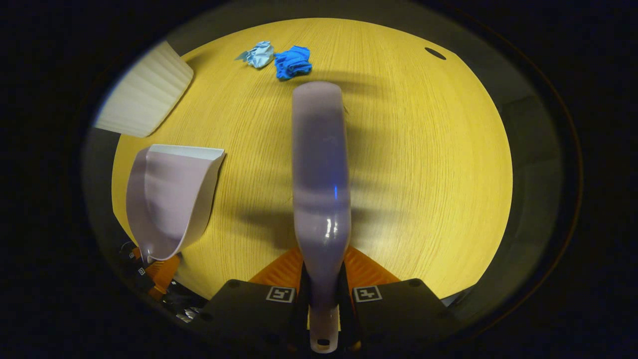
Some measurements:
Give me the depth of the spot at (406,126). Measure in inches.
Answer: 5.4 in
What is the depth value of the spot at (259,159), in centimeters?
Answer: 14.3 cm
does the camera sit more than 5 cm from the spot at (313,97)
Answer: Yes
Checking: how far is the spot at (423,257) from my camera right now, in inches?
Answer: 5.0 in
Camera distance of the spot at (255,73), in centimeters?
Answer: 14.9 cm
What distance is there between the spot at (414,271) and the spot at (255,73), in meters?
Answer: 0.334 m
